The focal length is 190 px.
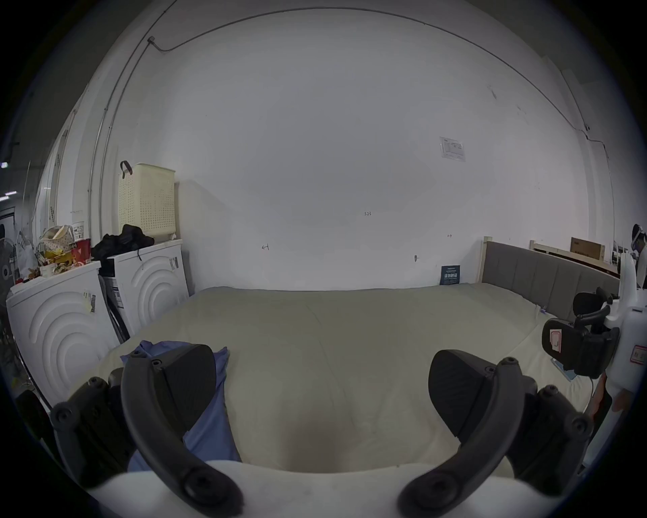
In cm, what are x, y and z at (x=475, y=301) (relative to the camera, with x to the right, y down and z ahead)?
(83.9, 23.0, 82.7)

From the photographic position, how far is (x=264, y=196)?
111.6cm

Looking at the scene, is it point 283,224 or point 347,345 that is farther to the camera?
point 283,224

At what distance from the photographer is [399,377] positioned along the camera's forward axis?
440 mm

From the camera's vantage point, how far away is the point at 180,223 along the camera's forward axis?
1150mm

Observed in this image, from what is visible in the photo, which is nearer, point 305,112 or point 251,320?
point 251,320

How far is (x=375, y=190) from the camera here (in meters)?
1.098

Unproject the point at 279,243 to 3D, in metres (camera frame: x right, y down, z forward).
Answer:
(-0.278, -0.099, 1.173)

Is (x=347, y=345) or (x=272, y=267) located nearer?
(x=347, y=345)

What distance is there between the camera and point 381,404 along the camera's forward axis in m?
0.360

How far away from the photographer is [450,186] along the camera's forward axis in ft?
3.528

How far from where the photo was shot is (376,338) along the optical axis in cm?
64.0

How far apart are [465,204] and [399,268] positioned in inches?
27.69

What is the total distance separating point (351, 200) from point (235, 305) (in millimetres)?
893

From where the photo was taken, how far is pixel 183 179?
1.083m

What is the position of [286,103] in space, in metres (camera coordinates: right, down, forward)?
(-0.246, -1.038, 0.977)

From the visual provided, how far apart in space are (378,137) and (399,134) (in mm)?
147

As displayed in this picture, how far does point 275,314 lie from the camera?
0.843m

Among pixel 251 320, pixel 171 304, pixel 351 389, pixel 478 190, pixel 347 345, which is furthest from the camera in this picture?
pixel 478 190

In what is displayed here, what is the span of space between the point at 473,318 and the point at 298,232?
1.064 m

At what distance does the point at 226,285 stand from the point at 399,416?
127.2cm

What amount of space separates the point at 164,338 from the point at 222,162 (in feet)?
3.617

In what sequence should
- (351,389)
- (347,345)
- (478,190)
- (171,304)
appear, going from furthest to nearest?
(478,190), (171,304), (347,345), (351,389)
